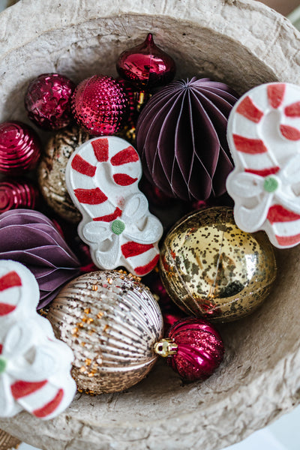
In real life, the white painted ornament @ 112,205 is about 4.0 inches long.
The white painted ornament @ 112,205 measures 1.8 inches across.
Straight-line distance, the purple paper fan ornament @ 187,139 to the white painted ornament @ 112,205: 2.8 inches.
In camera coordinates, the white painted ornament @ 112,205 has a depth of 17.5 inches.
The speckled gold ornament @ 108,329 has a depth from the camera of 15.7 inches.
